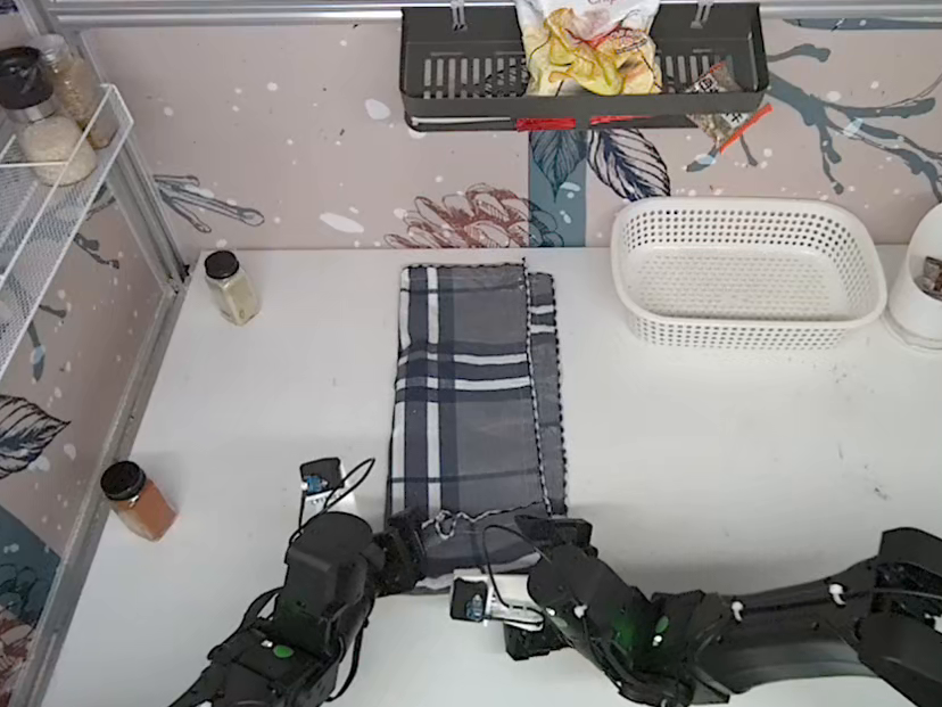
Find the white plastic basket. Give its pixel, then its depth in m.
(686, 273), 1.210 m
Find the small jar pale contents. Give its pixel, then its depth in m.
(236, 299), 1.130 m
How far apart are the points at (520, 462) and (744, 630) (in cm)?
43.8
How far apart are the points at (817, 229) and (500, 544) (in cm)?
65.8
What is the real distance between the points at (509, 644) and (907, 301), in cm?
67.3
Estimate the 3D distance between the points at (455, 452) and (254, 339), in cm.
35.6
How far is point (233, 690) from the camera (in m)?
0.592
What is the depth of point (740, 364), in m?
1.107
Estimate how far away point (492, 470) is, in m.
1.007
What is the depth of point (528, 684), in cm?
85.7
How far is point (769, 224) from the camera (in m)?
1.214
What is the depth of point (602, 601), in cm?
66.3
